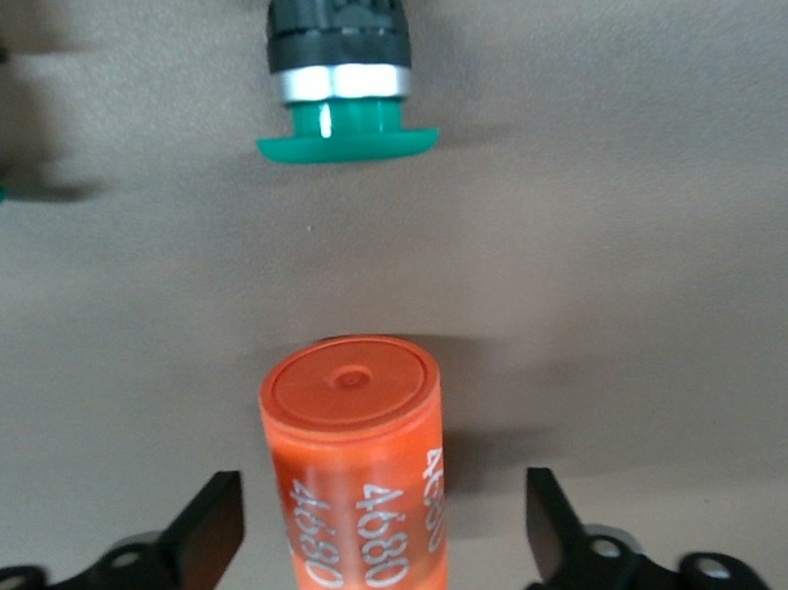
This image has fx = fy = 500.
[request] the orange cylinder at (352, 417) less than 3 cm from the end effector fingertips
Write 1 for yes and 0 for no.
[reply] 0
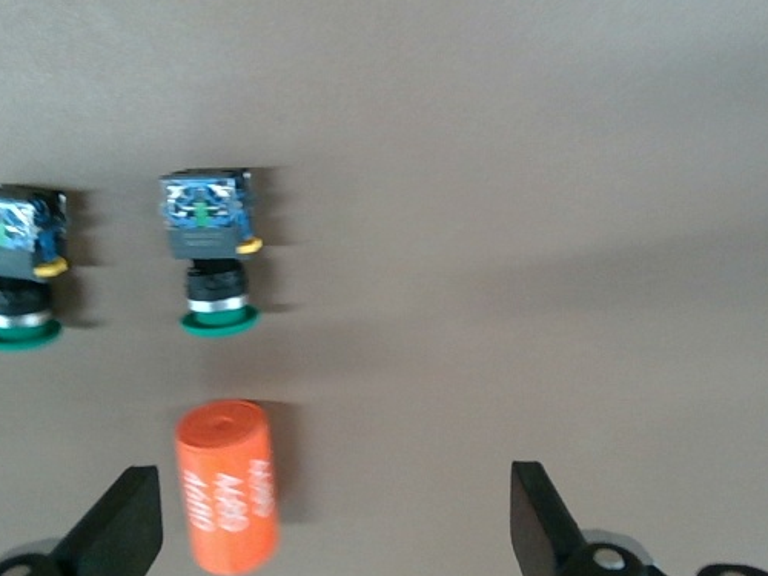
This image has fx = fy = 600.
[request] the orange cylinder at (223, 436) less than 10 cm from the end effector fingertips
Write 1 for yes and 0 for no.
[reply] 0
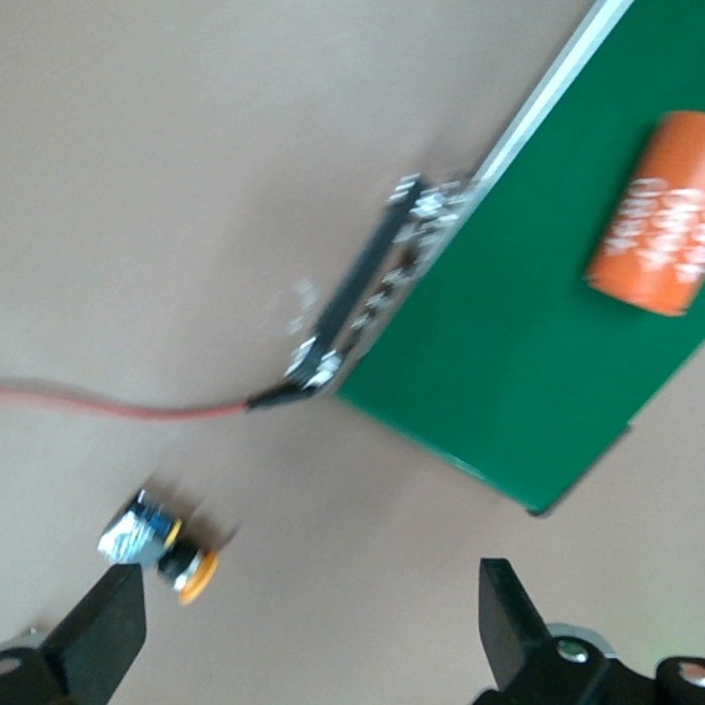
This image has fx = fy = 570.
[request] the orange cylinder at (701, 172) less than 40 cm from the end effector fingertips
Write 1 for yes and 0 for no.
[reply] 1
